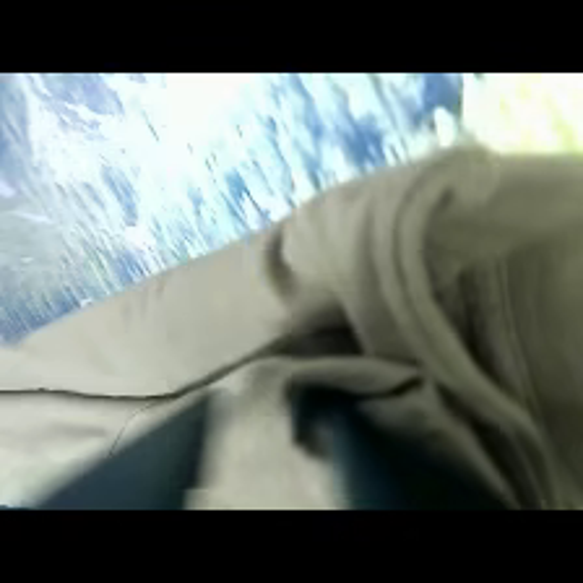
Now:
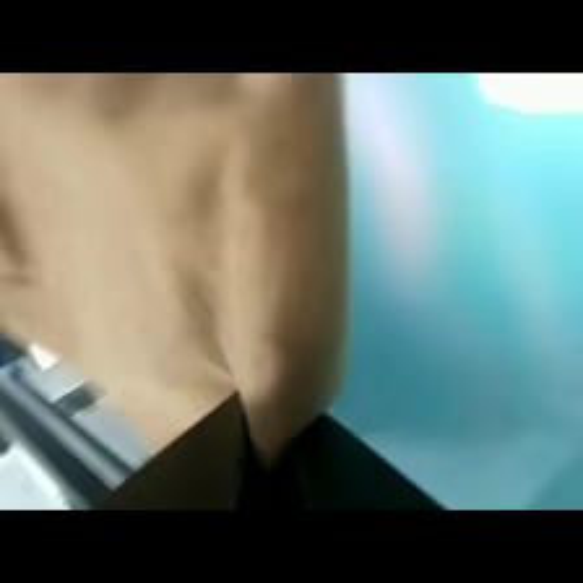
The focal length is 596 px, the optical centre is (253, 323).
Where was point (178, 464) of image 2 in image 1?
on the gripper
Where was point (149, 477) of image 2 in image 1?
on the gripper
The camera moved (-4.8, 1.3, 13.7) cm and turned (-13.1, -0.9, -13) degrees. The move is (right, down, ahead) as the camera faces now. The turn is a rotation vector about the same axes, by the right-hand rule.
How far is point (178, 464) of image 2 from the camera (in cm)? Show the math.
In image 1: it moves with the camera, so can't triangulate
Estimated depth ≈ 13.3 cm
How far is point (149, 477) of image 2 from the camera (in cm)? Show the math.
In image 1: it moves with the camera, so can't triangulate
Estimated depth ≈ 13.0 cm
